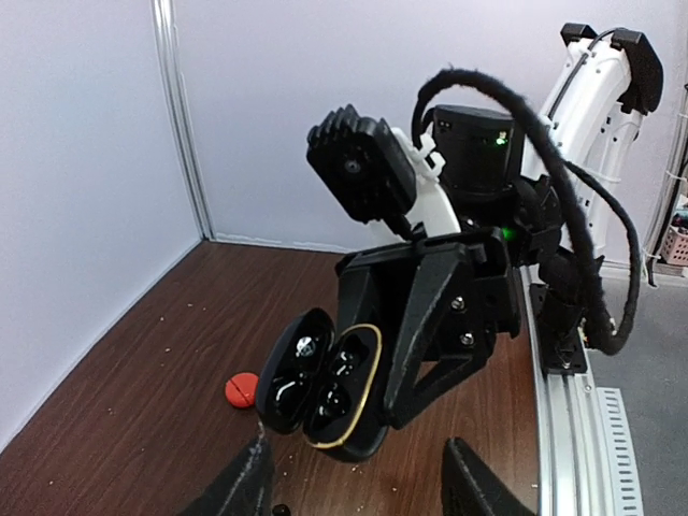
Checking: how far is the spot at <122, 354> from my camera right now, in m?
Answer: approximately 0.509m
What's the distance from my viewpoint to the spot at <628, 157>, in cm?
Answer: approximately 50.4cm
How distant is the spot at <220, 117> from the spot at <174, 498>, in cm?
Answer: approximately 70.1cm
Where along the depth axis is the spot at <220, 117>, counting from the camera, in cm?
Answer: approximately 69.8cm
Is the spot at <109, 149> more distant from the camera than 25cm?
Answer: yes
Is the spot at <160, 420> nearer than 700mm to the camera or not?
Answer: yes
